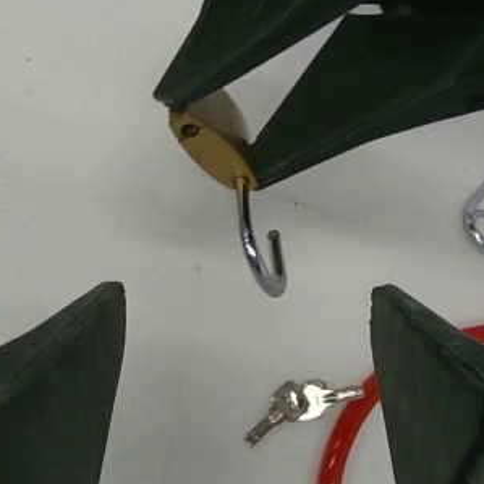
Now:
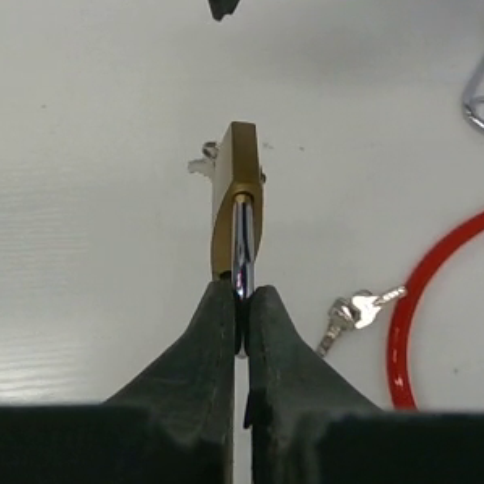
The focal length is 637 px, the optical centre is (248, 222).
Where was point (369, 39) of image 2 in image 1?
hidden
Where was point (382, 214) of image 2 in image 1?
[358, 301]
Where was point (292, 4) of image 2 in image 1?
hidden
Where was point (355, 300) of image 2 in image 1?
[307, 388]
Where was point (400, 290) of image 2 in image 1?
[357, 391]
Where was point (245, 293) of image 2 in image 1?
on the gripper
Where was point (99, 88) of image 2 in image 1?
[97, 63]
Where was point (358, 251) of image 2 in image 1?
[323, 334]
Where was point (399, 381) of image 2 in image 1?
out of view
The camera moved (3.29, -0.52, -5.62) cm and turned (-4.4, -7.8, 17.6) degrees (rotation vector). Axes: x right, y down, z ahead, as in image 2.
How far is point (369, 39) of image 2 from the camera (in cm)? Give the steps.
Match in image 1: hidden, so can't triangulate
Depth ≈ 45.3 cm
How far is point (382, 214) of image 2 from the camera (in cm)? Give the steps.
Match in image 1: (358, 301)
Lens distortion: small
Without the rotation = (358, 301) rotated by (4.4, 7.8, -17.6) degrees = (460, 203)
Parallax in x = 460 - 382 = 78 px
Pixels from centre = 460 - 248 = 212 px
Depth = (focal length × move right - pixels from centre × move ahead) / parallax = (637 × 3.29 - 212 × (-5.62)) / 78 = (2095.73 - (-1191.44)) / 78 = 3287.17 / 78 = 42.1 cm
